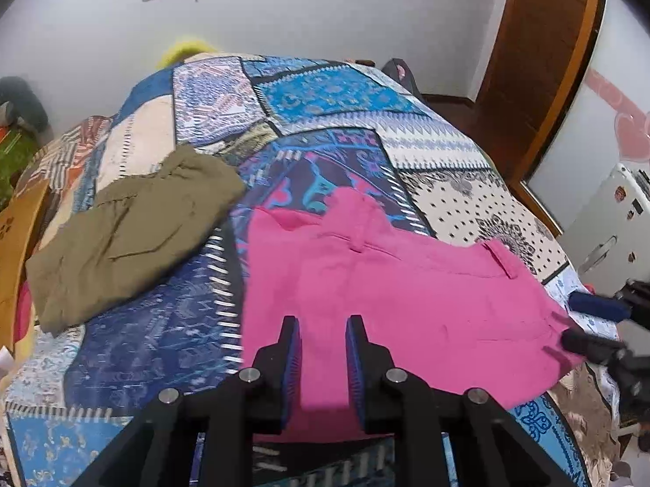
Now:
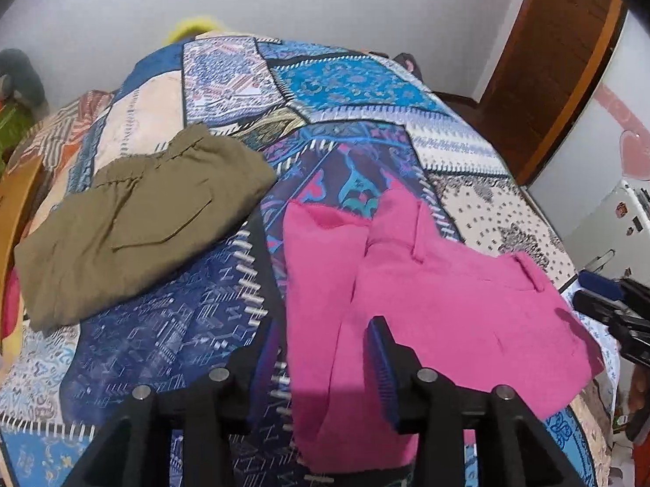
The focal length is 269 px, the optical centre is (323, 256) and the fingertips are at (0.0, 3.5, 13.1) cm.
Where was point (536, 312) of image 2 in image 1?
[507, 299]
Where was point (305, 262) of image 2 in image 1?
[267, 260]
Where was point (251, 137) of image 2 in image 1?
[232, 153]
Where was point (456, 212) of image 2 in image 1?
[428, 207]
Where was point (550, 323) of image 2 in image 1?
[522, 310]
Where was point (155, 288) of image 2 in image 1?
[147, 291]
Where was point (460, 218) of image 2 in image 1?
[432, 213]
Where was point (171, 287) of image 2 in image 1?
[160, 289]
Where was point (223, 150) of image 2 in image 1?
[204, 167]
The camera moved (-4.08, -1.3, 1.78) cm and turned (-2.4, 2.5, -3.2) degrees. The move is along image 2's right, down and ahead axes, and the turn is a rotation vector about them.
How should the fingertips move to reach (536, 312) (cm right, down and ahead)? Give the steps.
Same point in image 1: (507, 299)
Lens distortion: too large to triangulate
Estimated depth ≈ 16.5 cm
Right of the camera ≈ 17.4 cm
Down from the camera ≈ 4.5 cm
From the fingertips = (right, down, depth) - fingertips = (17.4, 4.5, 16.5) - (0.0, 3.5, 13.1) = (17.4, 1.0, 3.4) cm
Would closing now pinch that exact spot? no
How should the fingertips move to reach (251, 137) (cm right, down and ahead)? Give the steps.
Same point in image 1: (232, 153)
Lens distortion: too large to triangulate
Estimated depth ≈ 30.3 cm
Right of the camera ≈ -9.0 cm
Down from the camera ≈ -14.8 cm
From the fingertips = (right, down, depth) - fingertips = (-9.0, -14.8, 30.3) - (0.0, 3.5, 13.1) = (-9.0, -18.3, 17.2) cm
Would closing now pinch that exact spot? no
